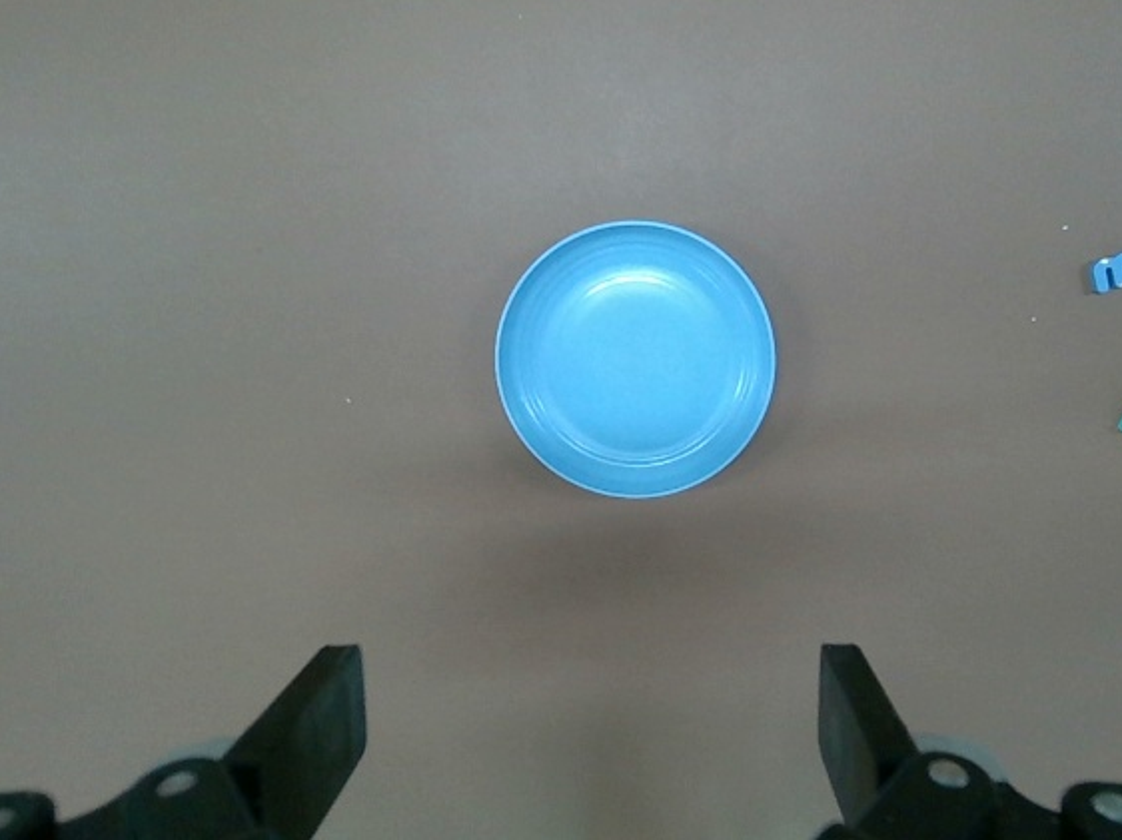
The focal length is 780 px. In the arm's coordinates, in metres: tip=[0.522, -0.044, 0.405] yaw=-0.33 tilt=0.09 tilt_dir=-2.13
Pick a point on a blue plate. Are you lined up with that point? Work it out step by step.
Blue plate: pixel (633, 346)
Going straight down, the gripper lands at: (639, 360)
Error right in the picture ≈ -0.005 m
Error up in the picture ≈ 0.010 m
Picture right, in the arm's axes = (cos(yaw), sin(yaw)) = (cos(-0.33), sin(-0.33)) = (0.946, -0.324)
Picture up, in the arm's axes = (-sin(yaw), cos(yaw)) = (0.324, 0.946)
Move = error right × picture right + error up × picture up = -0.005 × (0.946, -0.324) + 0.010 × (0.324, 0.946) = (-0.001, 0.011) m
New position = tip + move = (0.522, -0.044) + (-0.001, 0.011) = (0.521, -0.033) m
Distance to move = √((-0.001)² + 0.011²) = 0.011 m
Lined up (within 0.02 m)? 0.011 < 0.02, so yes
